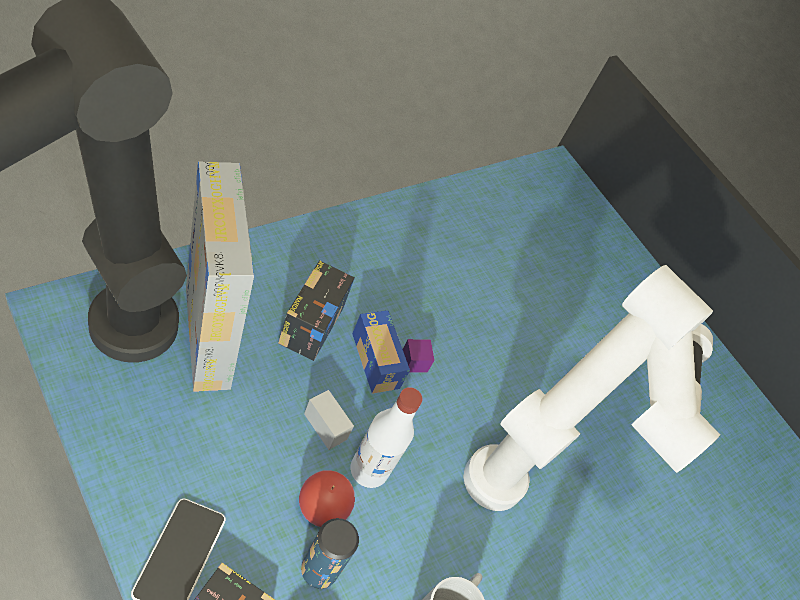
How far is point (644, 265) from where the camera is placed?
1.649 m

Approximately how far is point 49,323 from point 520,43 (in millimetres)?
2282

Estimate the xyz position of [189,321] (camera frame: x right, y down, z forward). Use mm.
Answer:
(-327, 33, 1281)

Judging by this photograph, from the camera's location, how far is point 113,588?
5.373ft

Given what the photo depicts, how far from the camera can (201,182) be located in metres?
1.083

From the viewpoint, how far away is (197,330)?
1.155 m

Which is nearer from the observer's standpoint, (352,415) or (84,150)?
(84,150)

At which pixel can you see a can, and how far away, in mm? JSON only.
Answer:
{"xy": [329, 552], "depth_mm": 1019}

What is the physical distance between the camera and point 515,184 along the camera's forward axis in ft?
5.526

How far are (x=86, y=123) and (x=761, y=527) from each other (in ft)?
3.938

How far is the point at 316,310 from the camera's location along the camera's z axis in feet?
4.162

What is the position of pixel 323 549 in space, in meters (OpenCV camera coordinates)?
(-0.095, 0.309, 1.021)

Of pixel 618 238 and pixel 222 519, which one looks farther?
pixel 618 238

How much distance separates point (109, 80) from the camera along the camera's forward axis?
0.789 m

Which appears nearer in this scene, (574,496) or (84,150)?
(84,150)

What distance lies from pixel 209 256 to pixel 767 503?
3.351 ft

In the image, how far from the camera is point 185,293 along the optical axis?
1.332 m

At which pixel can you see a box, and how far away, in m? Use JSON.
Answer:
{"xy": [380, 351], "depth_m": 1.293}

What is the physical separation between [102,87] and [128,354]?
0.524m
